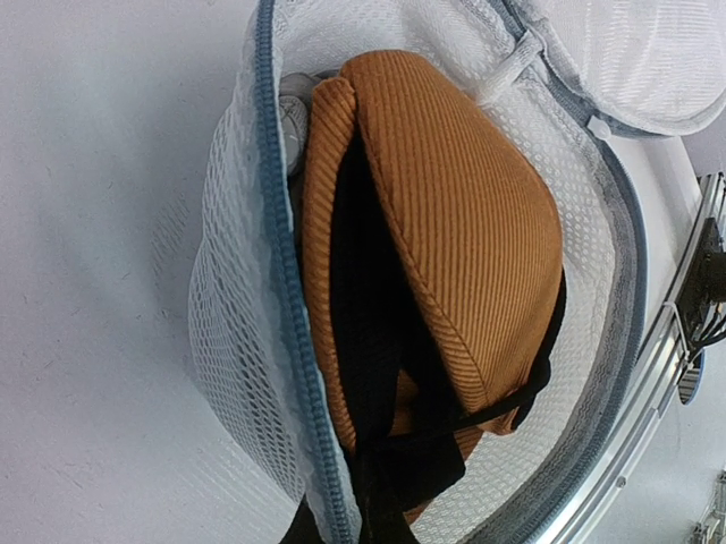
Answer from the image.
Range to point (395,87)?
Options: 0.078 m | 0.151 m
0.078 m
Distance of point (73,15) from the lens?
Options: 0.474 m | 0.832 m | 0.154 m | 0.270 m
0.154 m
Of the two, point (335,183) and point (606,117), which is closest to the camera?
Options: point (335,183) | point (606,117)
point (335,183)
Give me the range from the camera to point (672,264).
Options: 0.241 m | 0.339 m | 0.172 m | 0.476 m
0.339 m
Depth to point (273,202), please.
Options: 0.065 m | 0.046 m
0.065 m
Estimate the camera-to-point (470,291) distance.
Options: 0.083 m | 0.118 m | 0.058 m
0.083 m
